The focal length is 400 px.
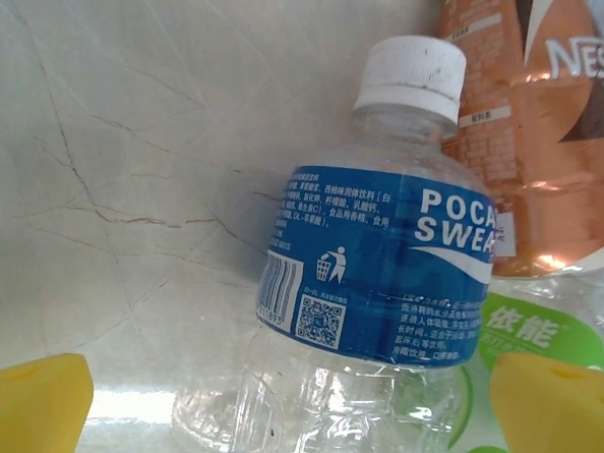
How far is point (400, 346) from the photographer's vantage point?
0.098 m

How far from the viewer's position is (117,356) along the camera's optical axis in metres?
0.120

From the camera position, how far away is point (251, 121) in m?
0.132

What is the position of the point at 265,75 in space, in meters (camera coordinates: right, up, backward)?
(-0.012, 0.050, -0.133)

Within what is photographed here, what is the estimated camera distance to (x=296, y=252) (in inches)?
4.12

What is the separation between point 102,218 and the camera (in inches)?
4.44

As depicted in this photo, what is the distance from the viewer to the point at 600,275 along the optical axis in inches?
7.37

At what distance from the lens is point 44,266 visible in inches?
4.20

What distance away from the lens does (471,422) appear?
14.8cm

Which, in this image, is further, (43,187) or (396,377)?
(396,377)

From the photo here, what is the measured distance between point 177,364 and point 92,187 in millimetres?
63

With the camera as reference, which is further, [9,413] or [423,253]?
[423,253]

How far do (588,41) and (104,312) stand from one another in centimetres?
17.0

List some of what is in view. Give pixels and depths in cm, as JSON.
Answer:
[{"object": "green-labelled bottle", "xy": [537, 334], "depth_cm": 16.0}, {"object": "brown-labelled bottle", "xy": [537, 120], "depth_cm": 12.5}, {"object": "blue-labelled bottle", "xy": [374, 273], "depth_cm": 9.7}]

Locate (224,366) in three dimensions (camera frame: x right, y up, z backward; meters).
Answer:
(-0.027, -0.049, -0.139)

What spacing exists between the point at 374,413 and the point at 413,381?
0.025 meters

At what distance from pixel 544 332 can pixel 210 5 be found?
16.9cm

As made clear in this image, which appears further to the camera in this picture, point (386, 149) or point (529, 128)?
point (529, 128)
